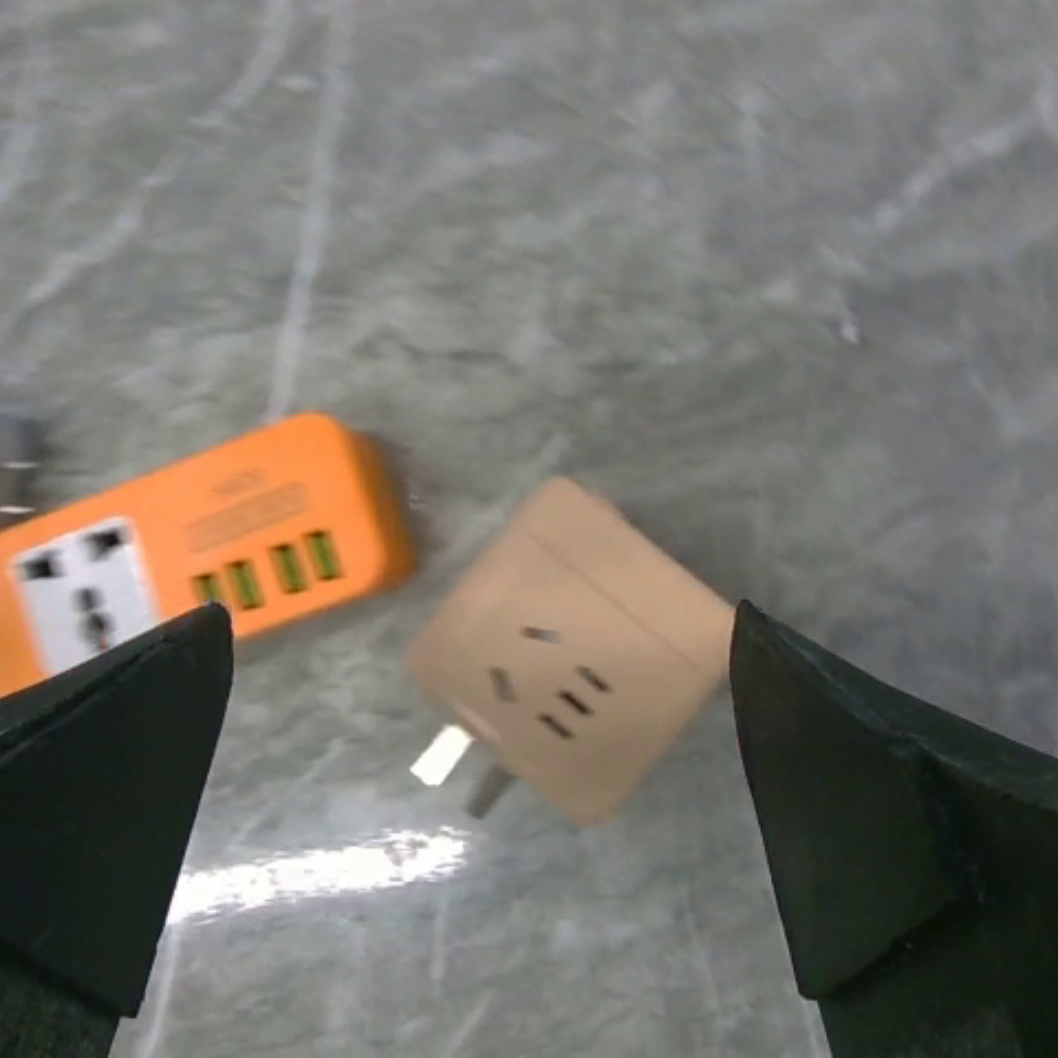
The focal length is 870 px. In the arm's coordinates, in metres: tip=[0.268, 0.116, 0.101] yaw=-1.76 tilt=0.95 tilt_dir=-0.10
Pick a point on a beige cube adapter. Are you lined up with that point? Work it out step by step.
Beige cube adapter: at (571, 646)
Going straight down, the gripper lands at: (503, 622)
Error right in the image ≈ 0.015 m
Error up in the image ≈ -0.004 m
Image right, in the arm's axes = (cos(yaw), sin(yaw)) = (cos(-1.76), sin(-1.76)) = (-0.188, -0.982)
Image up, in the arm's axes = (-sin(yaw), cos(yaw)) = (0.982, -0.188)
Move = error right * image right + error up * image up = 0.015 * (-0.188, -0.982) + (-0.004) * (0.982, -0.188) = (-0.007, -0.014) m
Target = tip + move = (0.268, 0.116) + (-0.007, -0.014) = (0.261, 0.102) m
Length of the move = sqrt((-0.007)^2 + (-0.014)^2) = 0.016 m
Lined up (within 0.02 m)? 0.016 < 0.02, so yes
